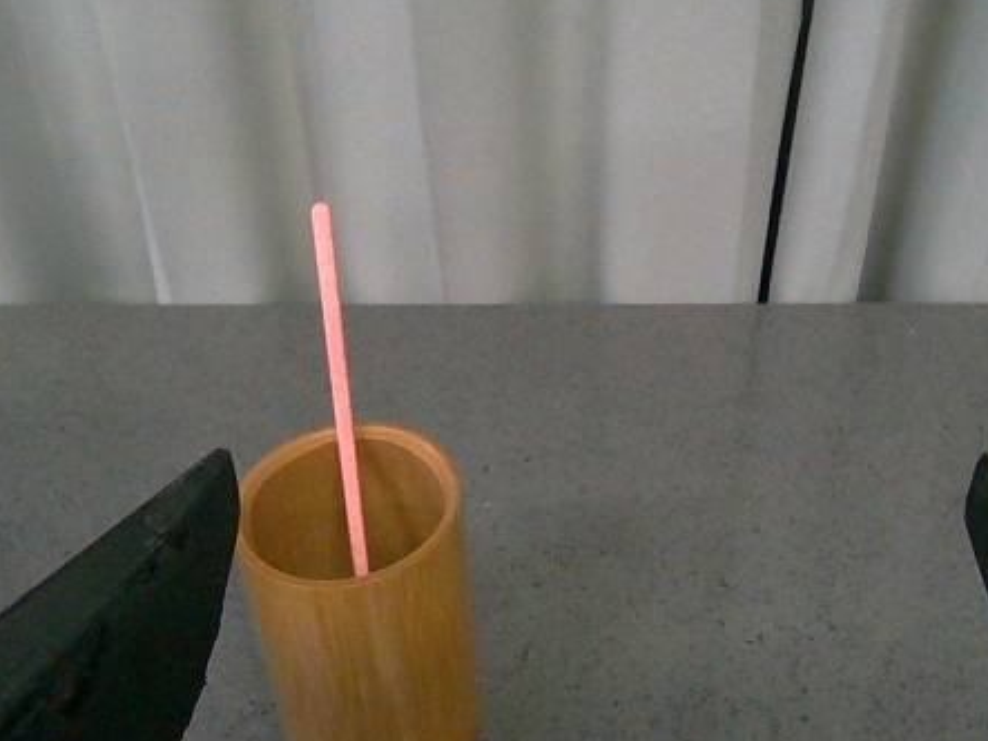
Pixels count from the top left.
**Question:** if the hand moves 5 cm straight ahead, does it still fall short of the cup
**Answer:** Yes.

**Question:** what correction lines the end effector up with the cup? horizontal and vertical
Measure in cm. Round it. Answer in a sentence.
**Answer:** The end effector points straight at the cup after shifting 5 cm left and 18 cm down.

